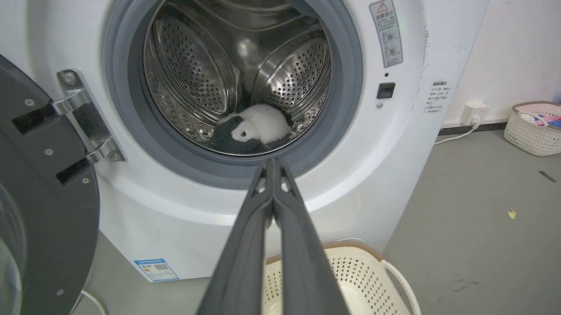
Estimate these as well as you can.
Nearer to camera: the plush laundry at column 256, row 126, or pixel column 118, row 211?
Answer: pixel column 118, row 211
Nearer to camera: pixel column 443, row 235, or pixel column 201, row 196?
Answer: pixel column 201, row 196
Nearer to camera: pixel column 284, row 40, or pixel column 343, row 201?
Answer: pixel column 343, row 201
